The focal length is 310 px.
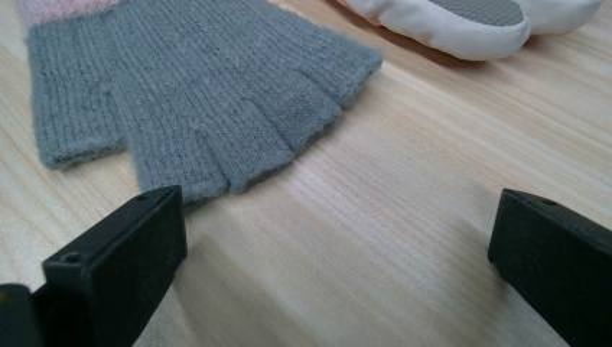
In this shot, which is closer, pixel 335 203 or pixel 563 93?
pixel 335 203

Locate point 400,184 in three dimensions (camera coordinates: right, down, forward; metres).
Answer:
(0.033, 0.004, 0.109)

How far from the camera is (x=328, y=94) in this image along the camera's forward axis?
122 mm

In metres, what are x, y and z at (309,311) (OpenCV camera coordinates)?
(0.001, 0.040, 0.091)

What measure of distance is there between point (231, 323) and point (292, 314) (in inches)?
0.69

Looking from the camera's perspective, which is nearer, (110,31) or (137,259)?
(137,259)

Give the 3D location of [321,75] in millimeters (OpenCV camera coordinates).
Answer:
(6, -39, 125)

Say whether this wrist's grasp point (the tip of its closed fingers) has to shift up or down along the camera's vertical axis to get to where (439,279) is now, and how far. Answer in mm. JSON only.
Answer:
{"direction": "down", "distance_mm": 26}

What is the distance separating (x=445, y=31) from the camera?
0.383 ft

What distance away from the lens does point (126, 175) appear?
11.1 cm

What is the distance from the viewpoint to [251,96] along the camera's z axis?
0.12 metres

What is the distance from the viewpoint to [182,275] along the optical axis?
0.10 m

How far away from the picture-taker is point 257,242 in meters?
0.10

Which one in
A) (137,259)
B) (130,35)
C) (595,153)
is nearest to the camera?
(137,259)

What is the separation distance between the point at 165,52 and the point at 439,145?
12.0cm

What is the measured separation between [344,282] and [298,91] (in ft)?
0.23

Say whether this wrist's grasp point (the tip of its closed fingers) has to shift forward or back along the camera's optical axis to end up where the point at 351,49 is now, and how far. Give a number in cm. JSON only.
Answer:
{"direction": "forward", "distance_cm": 1.9}

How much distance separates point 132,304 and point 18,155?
0.10 metres

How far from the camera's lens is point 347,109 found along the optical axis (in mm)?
124

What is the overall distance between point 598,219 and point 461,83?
0.220 feet

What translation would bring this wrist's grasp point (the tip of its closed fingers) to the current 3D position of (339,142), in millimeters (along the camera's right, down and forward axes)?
(4, -18, 4)

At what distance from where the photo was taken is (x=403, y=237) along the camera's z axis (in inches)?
3.97

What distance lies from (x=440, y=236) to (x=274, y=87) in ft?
0.27

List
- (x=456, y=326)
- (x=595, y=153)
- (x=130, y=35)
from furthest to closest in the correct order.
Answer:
1. (x=130, y=35)
2. (x=595, y=153)
3. (x=456, y=326)

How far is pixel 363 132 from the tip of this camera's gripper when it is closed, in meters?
0.03

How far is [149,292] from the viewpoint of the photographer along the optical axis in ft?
0.22

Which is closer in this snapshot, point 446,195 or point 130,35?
point 446,195
